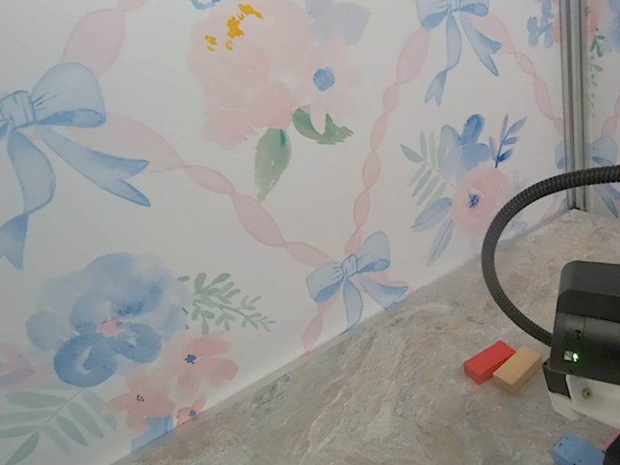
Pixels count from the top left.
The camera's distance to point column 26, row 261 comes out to 59.0 cm.
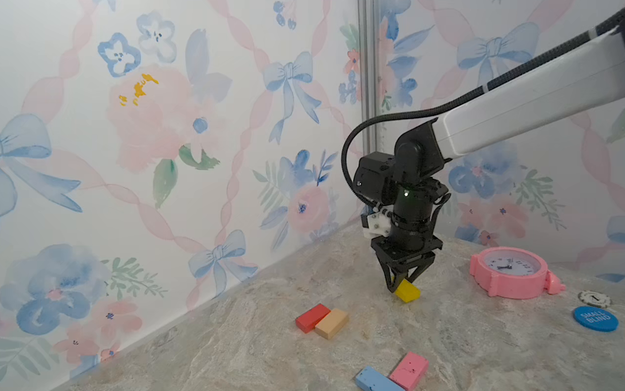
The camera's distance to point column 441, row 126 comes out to 45.7 cm.
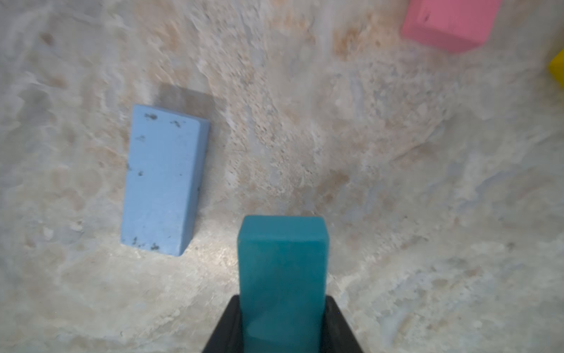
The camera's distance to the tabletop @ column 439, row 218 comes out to 11.9 cm.
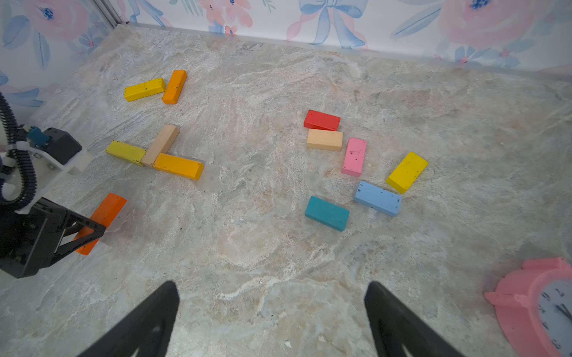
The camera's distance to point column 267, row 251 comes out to 30.0 cm.
